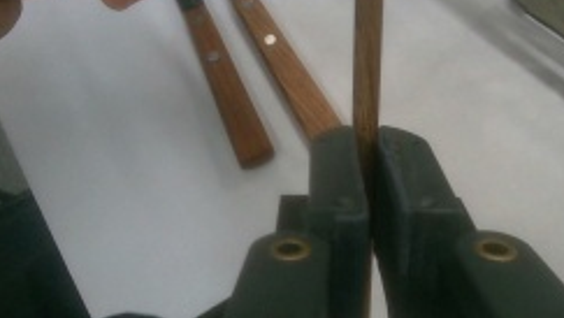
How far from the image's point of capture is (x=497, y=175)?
0.20m

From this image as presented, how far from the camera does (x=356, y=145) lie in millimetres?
98

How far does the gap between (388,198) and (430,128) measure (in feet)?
0.45

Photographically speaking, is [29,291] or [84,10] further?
[84,10]

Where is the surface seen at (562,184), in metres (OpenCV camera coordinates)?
(0.112, 0.010, 0.192)

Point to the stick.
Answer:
[367, 38]

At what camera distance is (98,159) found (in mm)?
247

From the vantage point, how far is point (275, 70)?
23.4 centimetres

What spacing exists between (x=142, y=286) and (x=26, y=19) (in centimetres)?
18.1

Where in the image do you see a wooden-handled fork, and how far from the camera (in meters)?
(277,52), 0.238 meters

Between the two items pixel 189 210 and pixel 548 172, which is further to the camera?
pixel 189 210

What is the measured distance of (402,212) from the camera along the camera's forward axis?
0.254 feet

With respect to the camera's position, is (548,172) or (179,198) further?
(179,198)

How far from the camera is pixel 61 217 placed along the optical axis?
0.24 m

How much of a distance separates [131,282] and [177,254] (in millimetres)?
22

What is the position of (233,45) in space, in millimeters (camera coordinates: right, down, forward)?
(-24, -58, 258)

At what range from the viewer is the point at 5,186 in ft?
3.47

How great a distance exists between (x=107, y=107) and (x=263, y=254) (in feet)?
0.69

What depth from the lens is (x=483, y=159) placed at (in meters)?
0.20
